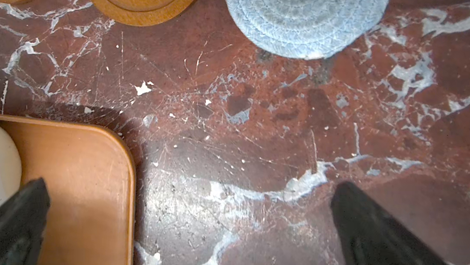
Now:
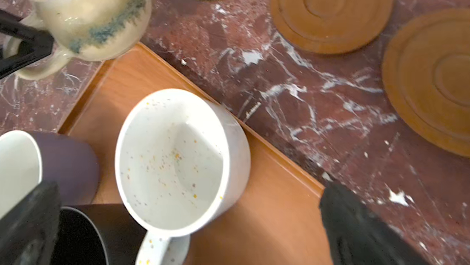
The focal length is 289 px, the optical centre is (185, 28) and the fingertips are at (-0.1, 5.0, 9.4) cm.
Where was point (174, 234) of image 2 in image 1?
out of view
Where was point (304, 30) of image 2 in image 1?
out of view
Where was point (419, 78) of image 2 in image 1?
out of view
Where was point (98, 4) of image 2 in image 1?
out of view
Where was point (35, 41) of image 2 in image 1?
out of view
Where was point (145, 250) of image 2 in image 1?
out of view
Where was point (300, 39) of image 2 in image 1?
out of view
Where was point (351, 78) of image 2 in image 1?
[69, 3]
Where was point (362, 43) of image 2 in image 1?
out of view
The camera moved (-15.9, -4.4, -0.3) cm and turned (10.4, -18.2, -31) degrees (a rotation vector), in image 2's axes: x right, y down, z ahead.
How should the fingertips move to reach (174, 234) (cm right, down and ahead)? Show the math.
Match in image 1: out of view, so can't triangulate
Depth ≈ 18.6 cm
Right of the camera ≈ -0.7 cm
Down from the camera ≈ 12.4 cm
Offset = (right, down, depth) - fingertips = (-0.7, 12.4, 18.6) - (-0.1, 5.0, 9.4) = (-0.6, 7.4, 9.2) cm
Between the fingers? no
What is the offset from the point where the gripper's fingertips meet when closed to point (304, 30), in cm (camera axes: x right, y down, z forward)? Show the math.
Match in image 1: out of view, so can't triangulate
Depth ≈ 28.3 cm
Right of the camera = (x - centre x) × depth / focal length = (304 - 185) × 28.3 / 289 = 11.7 cm
Down from the camera = (y - centre y) × depth / focal length = (30 - 28) × 28.3 / 289 = 0.2 cm
Offset = (right, down, depth) - fingertips = (11.7, 0.2, 28.3) - (-0.1, 5.0, 9.4) = (11.8, -4.8, 18.9) cm
Between the fingers? no
